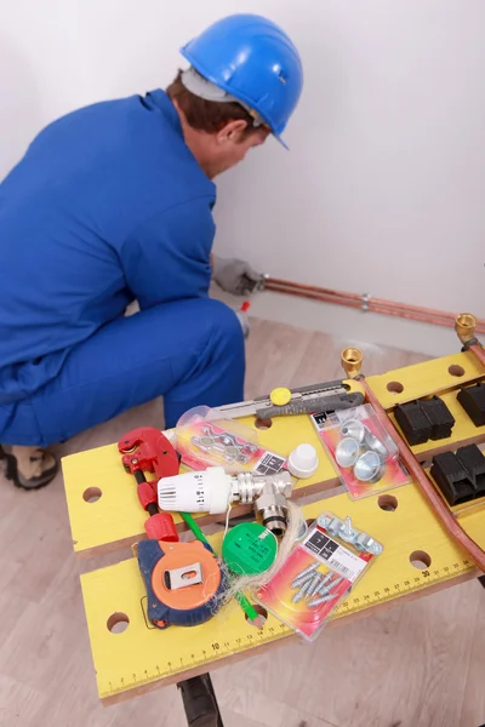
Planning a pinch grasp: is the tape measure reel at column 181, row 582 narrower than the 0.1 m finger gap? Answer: yes
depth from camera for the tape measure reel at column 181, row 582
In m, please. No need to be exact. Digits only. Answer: 0.71
